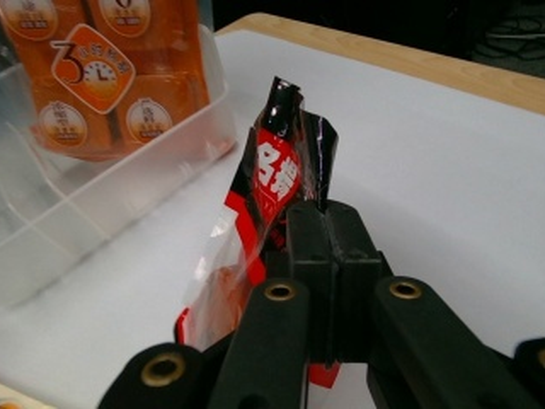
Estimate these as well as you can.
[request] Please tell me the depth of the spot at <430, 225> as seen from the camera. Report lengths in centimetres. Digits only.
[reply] 21.8
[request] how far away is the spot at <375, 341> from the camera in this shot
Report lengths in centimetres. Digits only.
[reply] 7.5
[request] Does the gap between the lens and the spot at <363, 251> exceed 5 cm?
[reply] Yes.
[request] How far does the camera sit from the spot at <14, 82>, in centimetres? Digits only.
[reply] 29.8
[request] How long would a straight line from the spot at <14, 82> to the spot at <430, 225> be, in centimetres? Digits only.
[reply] 32.7
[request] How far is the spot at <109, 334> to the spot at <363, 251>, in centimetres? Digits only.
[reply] 19.4
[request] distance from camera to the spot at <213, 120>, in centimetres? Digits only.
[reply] 27.9
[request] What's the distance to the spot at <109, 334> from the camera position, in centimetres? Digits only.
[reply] 22.1
